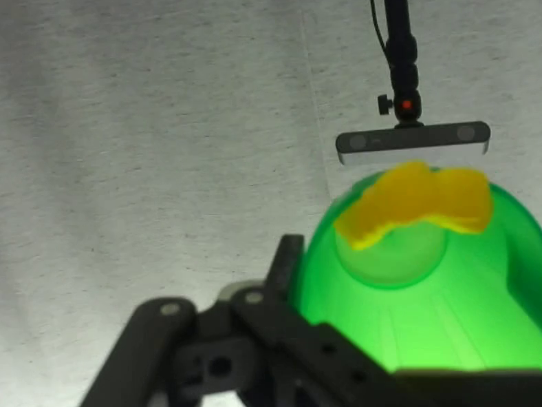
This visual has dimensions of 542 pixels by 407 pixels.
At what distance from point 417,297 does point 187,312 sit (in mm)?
80

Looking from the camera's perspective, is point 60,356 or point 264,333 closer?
point 264,333

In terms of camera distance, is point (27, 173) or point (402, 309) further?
point (27, 173)

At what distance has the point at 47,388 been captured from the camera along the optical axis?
1.441m

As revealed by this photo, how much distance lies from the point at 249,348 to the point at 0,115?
1.203 m

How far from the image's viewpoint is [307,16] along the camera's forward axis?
3.101 feet

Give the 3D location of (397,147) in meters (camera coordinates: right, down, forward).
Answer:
(0.142, -0.063, 0.553)

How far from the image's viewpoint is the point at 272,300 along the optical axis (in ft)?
0.389

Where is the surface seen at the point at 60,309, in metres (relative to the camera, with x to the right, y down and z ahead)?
(-0.527, 0.266, 1.324)

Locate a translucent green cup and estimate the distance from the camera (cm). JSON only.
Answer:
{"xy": [417, 313], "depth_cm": 15.8}

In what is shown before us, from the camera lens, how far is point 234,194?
111.3 centimetres

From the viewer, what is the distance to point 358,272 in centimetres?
16.1

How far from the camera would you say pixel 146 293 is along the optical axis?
125.6 centimetres

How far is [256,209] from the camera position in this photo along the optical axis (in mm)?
1116

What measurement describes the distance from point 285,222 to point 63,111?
0.531 meters

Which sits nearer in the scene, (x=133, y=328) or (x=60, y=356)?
(x=133, y=328)

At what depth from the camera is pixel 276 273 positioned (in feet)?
0.439

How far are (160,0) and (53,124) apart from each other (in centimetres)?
36.9
